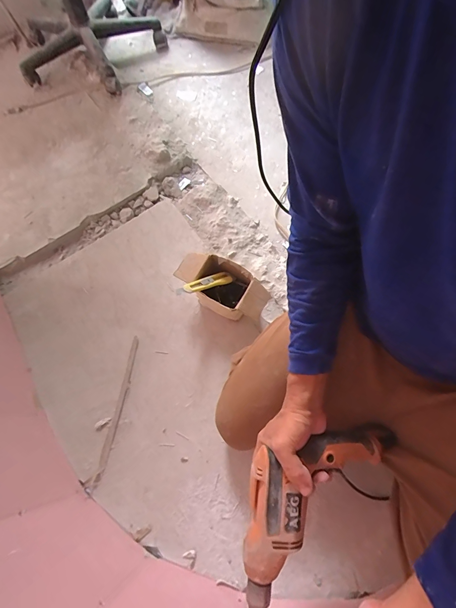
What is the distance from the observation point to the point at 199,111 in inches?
44.61

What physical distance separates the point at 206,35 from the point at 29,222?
0.967 m

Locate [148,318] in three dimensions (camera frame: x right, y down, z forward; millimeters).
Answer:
(-211, 38, 852)

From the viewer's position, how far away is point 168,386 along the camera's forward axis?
780 millimetres

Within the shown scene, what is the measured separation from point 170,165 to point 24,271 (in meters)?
0.561

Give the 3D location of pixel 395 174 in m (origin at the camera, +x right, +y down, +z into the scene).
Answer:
(0.124, -0.095, 0.238)

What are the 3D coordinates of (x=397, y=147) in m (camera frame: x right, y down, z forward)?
(0.119, -0.109, 0.225)

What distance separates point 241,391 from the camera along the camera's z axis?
0.593 metres

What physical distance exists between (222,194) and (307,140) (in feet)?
2.277

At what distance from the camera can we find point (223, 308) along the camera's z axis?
0.771m

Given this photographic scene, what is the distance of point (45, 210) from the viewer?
104.7cm

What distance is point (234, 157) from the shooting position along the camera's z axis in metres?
1.073

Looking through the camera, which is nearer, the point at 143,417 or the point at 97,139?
the point at 143,417

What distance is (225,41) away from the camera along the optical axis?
1.232m

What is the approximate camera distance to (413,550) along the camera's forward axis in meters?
0.446

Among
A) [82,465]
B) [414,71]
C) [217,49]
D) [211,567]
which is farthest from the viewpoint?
[217,49]

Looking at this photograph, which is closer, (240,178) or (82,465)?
(82,465)

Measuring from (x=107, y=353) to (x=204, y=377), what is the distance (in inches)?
10.00

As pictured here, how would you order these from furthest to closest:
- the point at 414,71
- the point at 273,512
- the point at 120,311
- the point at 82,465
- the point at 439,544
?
the point at 120,311 → the point at 82,465 → the point at 273,512 → the point at 439,544 → the point at 414,71

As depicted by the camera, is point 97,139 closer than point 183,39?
Yes

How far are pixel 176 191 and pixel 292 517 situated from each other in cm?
92.3

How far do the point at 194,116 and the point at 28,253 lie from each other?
71.8cm

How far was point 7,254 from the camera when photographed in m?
0.954
